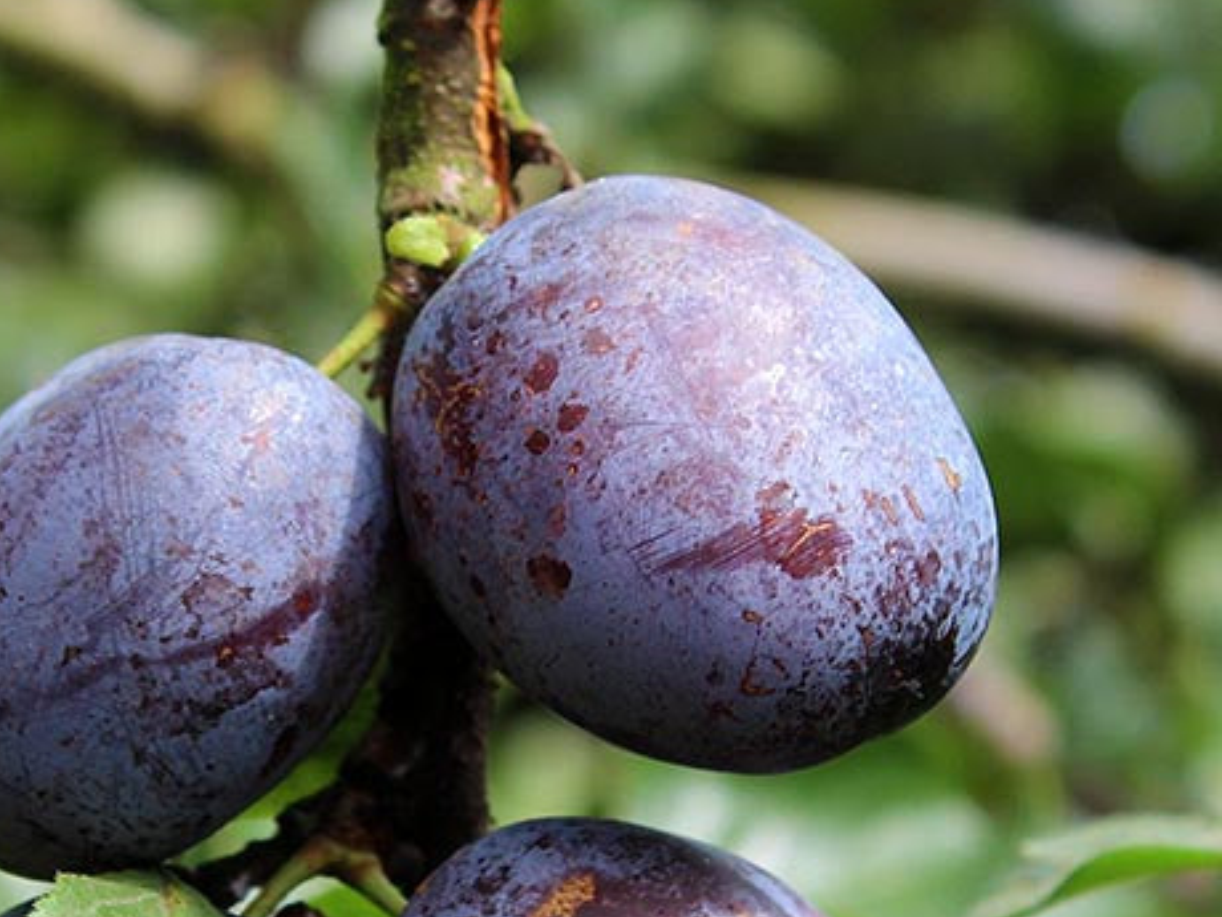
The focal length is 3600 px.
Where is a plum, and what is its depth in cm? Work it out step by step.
Pixel: (694, 479)
Endpoints: (460, 272), (933, 703)
Apparent size = sqrt((933 - 460)**2 + (703 - 272)**2) = 640 px
Actual size ~ 4.7 cm
Distance = focal length * actual size / apparent size = 3600 * 4.7 / 640 = 26.4 cm
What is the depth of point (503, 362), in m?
0.269
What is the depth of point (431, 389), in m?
0.273
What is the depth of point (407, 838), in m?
0.290
